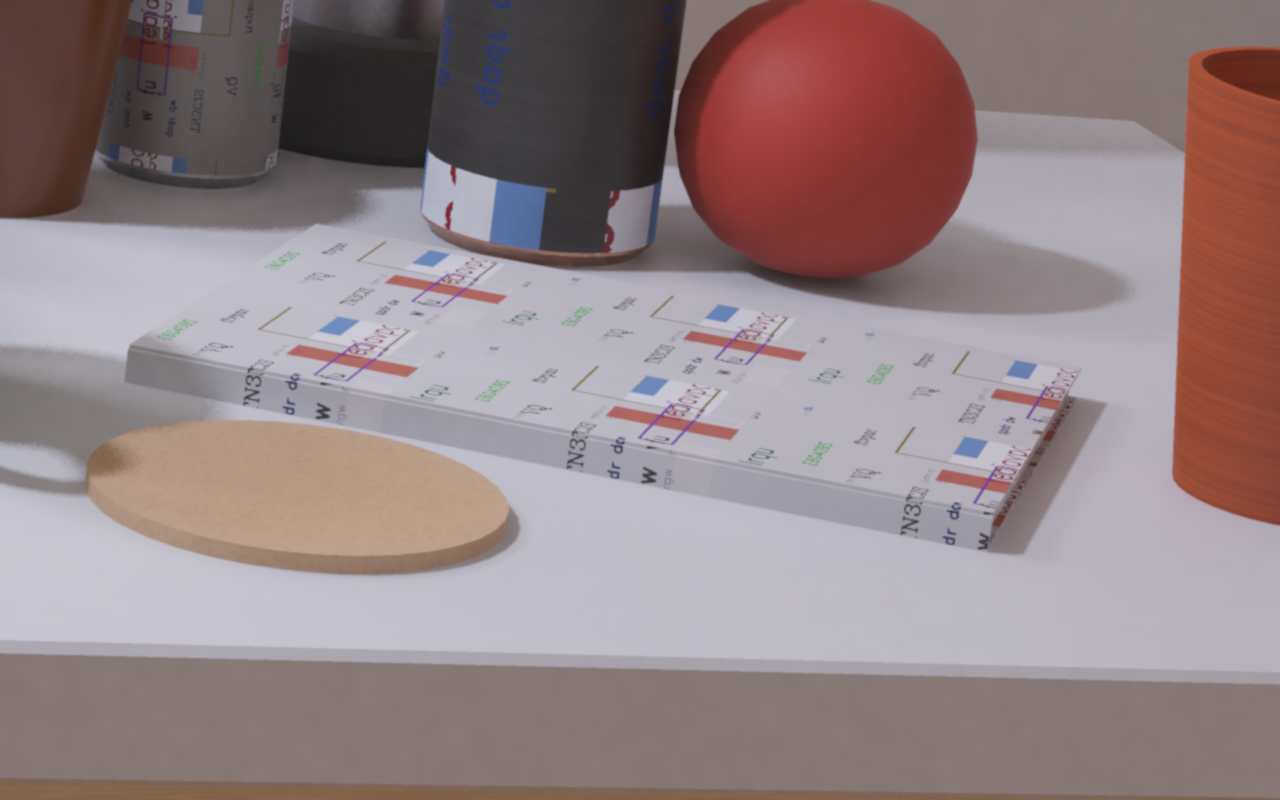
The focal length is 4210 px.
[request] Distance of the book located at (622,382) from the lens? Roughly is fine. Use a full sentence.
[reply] The range from the camera to the book located at (622,382) is 1.01 m.
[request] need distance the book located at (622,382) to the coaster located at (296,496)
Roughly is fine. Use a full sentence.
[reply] The vector from the book located at (622,382) to the coaster located at (296,496) has a length of 0.13 m.
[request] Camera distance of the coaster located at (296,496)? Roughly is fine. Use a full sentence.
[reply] The z-distance from the camera to the coaster located at (296,496) is 0.91 m.
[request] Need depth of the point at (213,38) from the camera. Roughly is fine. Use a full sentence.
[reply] In this image, the depth of the point at (213,38) is roughly 1.17 m.
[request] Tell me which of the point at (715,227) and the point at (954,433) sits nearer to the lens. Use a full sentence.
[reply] Between the point at (715,227) and the point at (954,433), the one that comes first in depth is the point at (954,433).
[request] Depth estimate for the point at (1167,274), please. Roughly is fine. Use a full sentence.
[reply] The photo places the point at (1167,274) at a depth of 1.23 m.
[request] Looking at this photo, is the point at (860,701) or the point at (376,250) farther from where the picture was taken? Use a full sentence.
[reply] Between the point at (860,701) and the point at (376,250), the greater distance from the camera belongs to the point at (376,250).
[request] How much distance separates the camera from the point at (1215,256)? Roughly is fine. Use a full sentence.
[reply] Seen from the camera, the point at (1215,256) lies at a depth of 0.99 m.
